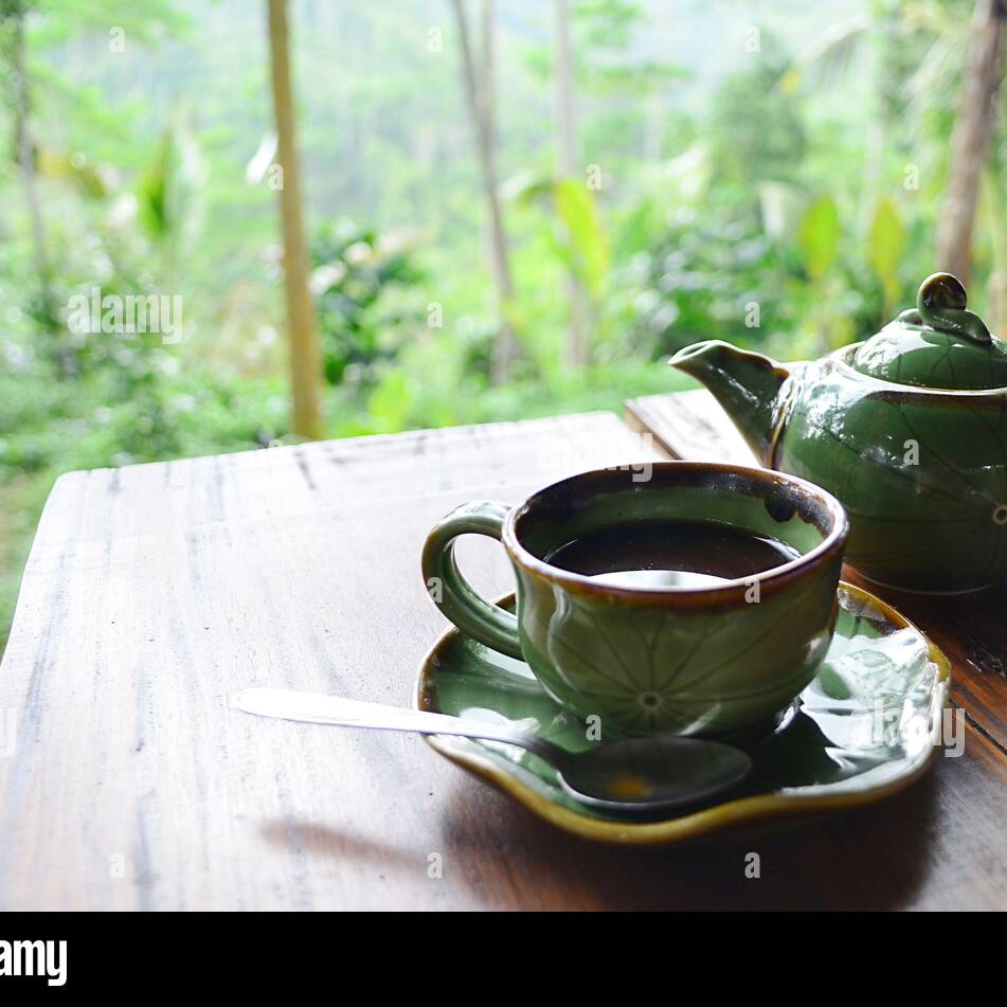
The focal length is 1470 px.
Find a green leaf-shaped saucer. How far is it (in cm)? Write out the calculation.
Position in the image: (791, 765)
Endpoints: (428, 740), (939, 720)
Apparent span = √((939 − 428)² + (740 − 720)²) = 511 px
True span ≈ 15.0 cm
Depth = focal length × true span ÷ apparent span = 1470 × 15.0 ÷ 511 = 43.2 cm
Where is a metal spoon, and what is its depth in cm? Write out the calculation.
Position in the image: (579, 772)
Endpoints: (236, 698), (744, 776)
Apparent span = √((744 − 236)² + (776 − 698)²) = 514 px
True span ≈ 14.1 cm
Depth = focal length × true span ÷ apparent span = 1470 × 14.1 ÷ 514 = 40.3 cm
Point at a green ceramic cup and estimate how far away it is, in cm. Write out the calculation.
Position in the image: (654, 628)
Endpoints: (428, 587), (837, 607)
Apparent span = √((837 − 428)² + (607 − 587)²) = 409 px
True span ≈ 11.3 cm
Depth = focal length × true span ÷ apparent span = 1470 × 11.3 ÷ 409 = 40.6 cm
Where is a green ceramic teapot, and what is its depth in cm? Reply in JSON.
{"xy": [952, 442], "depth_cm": 48.9}
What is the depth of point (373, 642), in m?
0.509
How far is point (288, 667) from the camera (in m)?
0.493
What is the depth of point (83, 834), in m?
0.404
